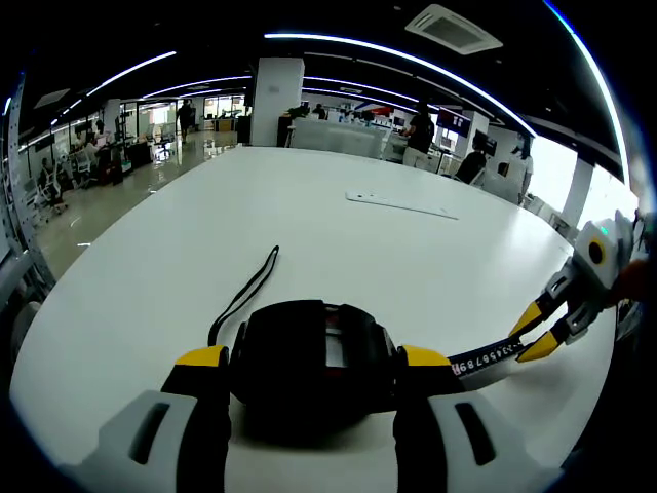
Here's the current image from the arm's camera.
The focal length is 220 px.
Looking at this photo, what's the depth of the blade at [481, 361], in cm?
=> 13.2 centimetres.
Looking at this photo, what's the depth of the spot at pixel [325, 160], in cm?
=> 75.6 centimetres.
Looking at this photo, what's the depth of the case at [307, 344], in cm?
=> 8.0 centimetres.
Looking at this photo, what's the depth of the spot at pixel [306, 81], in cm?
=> 480.0 centimetres.
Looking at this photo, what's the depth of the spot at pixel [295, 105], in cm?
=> 425.8 centimetres.
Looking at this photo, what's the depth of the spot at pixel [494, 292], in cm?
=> 24.4 centimetres.
